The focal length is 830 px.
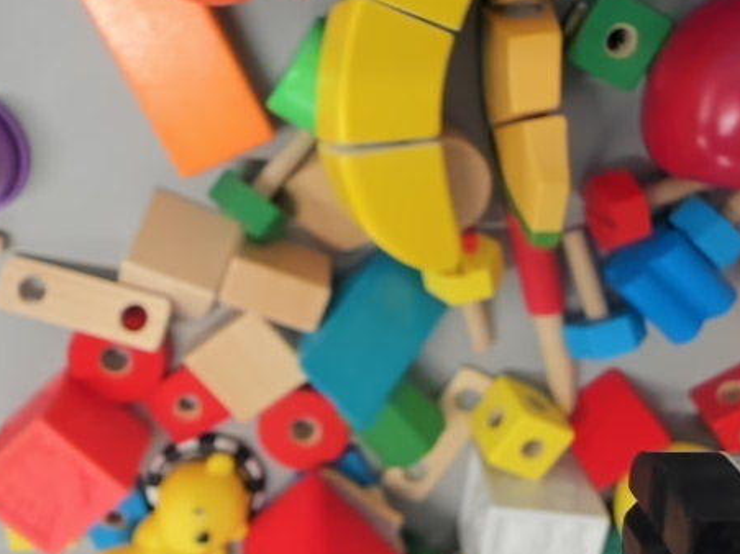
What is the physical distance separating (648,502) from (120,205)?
0.316 meters

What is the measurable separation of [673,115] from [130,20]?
0.215 meters

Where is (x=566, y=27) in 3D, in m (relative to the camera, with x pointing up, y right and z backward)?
(0.103, 0.080, -0.342)

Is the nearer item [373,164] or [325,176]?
[373,164]

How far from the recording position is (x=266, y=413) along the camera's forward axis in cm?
41.0

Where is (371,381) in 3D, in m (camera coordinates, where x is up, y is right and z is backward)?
(-0.046, 0.001, -0.367)

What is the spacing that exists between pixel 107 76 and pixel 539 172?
189mm

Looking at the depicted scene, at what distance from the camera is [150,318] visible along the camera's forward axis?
382mm

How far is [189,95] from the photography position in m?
0.341

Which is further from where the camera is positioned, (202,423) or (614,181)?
(202,423)

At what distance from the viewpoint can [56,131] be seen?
0.365 meters

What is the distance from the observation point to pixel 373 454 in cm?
43.4

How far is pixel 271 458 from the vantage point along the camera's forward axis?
43.4cm

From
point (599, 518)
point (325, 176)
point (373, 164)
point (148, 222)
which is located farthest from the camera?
point (599, 518)

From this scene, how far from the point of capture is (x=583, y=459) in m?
0.419

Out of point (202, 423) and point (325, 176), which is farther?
point (202, 423)

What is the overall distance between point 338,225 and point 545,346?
11.8 centimetres

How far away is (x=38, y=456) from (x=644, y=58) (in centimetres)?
30.8

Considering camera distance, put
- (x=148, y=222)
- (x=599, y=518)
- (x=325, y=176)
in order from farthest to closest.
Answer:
1. (x=599, y=518)
2. (x=148, y=222)
3. (x=325, y=176)

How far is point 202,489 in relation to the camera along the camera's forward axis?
1.338 feet

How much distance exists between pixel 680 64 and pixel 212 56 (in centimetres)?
18.2

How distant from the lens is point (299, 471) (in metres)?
0.438

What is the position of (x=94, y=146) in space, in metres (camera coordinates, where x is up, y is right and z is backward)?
(0.059, -0.124, -0.369)
